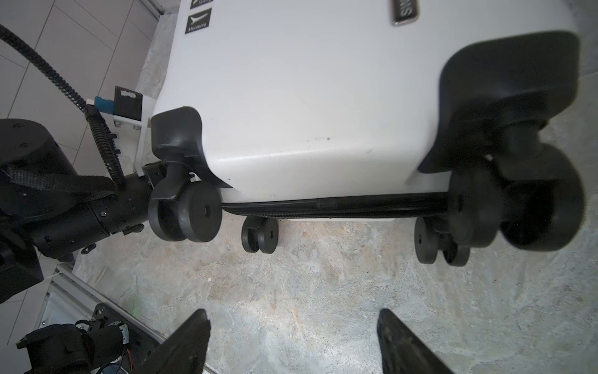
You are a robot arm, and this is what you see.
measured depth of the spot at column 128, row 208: 9 inches
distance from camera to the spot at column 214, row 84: 6 inches
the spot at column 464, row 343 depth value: 10 inches
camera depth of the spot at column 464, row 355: 10 inches
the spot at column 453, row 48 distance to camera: 4 inches
